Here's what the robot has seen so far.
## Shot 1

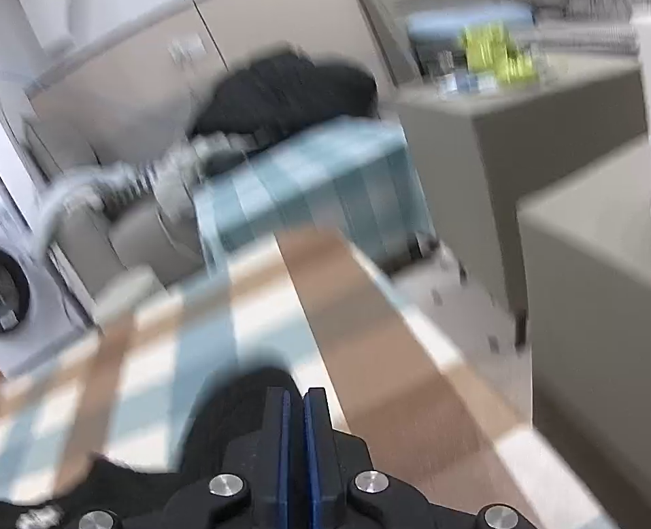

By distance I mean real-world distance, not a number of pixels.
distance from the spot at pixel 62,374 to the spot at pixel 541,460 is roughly 53.8 centimetres
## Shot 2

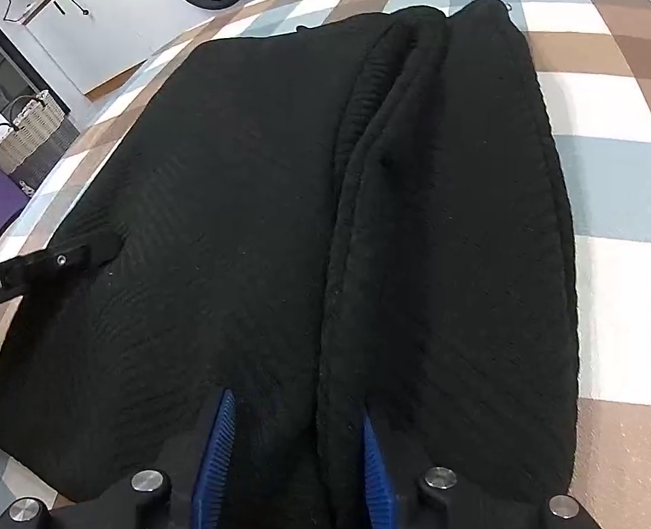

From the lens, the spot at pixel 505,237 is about 14.0 centimetres away.
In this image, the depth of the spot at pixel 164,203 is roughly 20.7 centimetres.
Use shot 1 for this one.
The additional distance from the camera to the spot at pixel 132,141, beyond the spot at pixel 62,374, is 174.8 centimetres.
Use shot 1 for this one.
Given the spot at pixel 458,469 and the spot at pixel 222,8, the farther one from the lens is the spot at pixel 222,8.
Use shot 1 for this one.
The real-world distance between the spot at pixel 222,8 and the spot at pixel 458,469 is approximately 266.1 centimetres.
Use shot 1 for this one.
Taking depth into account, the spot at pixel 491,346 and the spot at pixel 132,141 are 221.5 centimetres apart.
